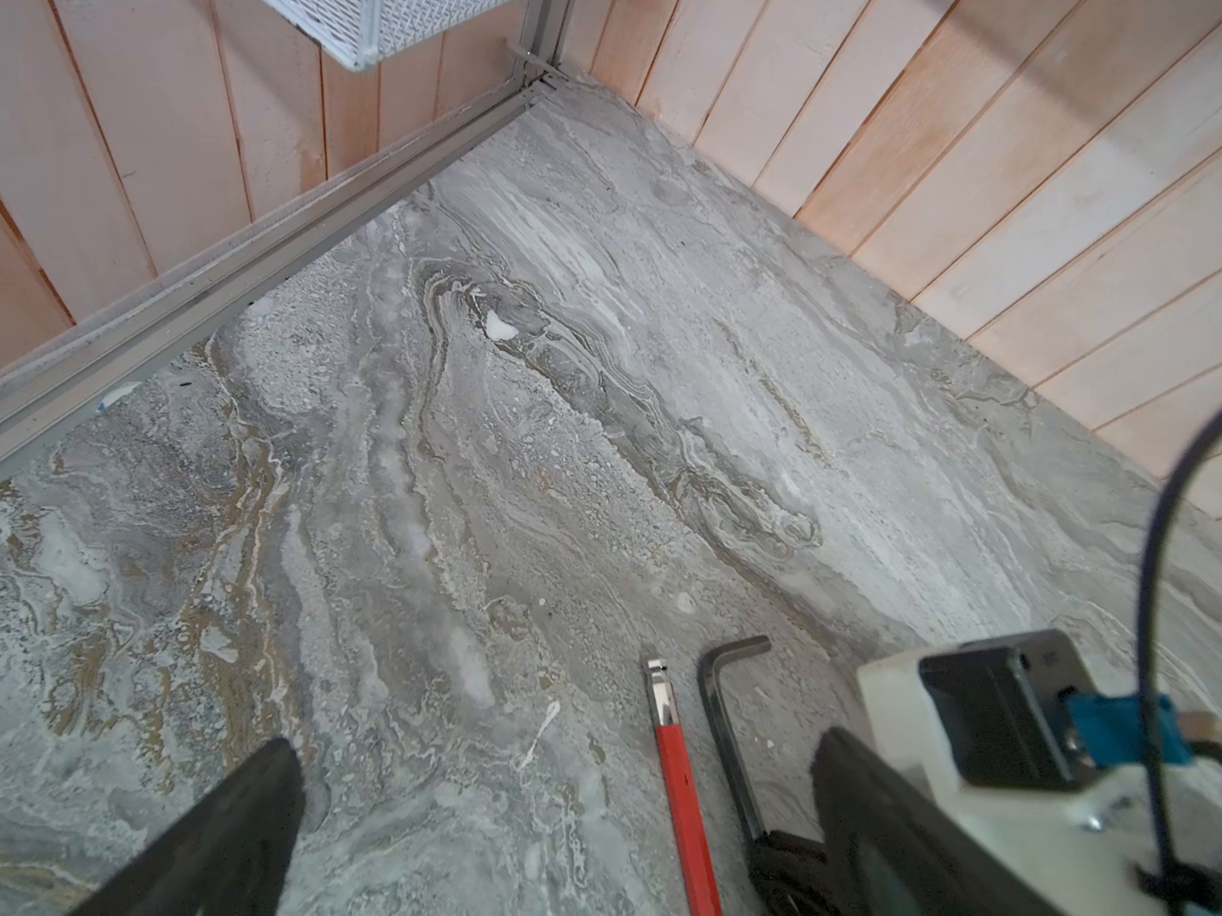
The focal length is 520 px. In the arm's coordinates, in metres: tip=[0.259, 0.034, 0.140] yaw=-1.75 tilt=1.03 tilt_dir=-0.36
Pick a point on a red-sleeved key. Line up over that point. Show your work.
Red-sleeved key: at (697, 868)
Spot straight below the gripper: (450, 785)
Error right in the image ≈ 0.101 m
Error up in the image ≈ -0.028 m
Image right, in the arm's axes = (cos(yaw), sin(yaw)) = (cos(-1.75), sin(-1.75)) = (-0.178, -0.984)
Image up, in the arm's axes = (-sin(yaw), cos(yaw)) = (0.984, -0.178)
Move = error right * image right + error up * image up = 0.101 * (-0.178, -0.984) + (-0.028) * (0.984, -0.178) = (-0.046, -0.094) m
Target = tip + move = (0.259, 0.034) + (-0.046, -0.094) = (0.213, -0.060) m
Length of the move = sqrt((-0.046)^2 + (-0.094)^2) = 0.105 m
Lined up before moving (within 0.02 m)? 0.105 >= 0.02, so no
